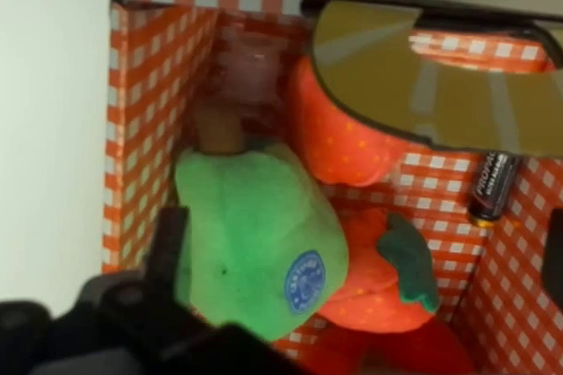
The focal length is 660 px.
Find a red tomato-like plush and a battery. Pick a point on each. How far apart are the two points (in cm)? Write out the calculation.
Red tomato-like plush: pixel (348, 153), depth ≈ 22.2 cm
Battery: pixel (480, 204), depth ≈ 27.6 cm
Gap in the image plane ≈ 6.8 cm
Depth gap = 27.6 − 22.2 = 5.4 cm
Straight-line distance = √(gap in the image plane² + depth gap²) = √(6.8² + 5.4²) = 8.7 cm
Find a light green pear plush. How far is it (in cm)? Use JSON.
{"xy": [265, 245], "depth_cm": 21.4}
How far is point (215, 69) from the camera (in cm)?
25.2
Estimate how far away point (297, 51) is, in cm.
25.1
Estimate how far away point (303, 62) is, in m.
0.222
